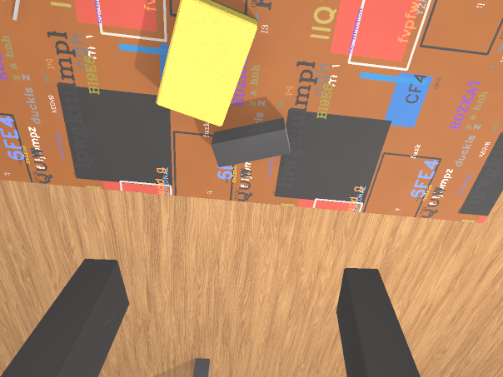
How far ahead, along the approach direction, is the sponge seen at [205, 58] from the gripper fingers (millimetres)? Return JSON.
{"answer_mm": 286}
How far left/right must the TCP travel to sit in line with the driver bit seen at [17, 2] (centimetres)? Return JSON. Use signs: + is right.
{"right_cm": -24.0}
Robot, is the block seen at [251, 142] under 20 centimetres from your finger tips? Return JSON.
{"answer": false}
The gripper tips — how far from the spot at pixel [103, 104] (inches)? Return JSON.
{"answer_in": 14.7}
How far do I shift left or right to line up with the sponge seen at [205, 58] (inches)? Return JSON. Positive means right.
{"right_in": -2.3}
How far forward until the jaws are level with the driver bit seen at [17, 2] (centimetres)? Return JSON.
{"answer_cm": 31.0}
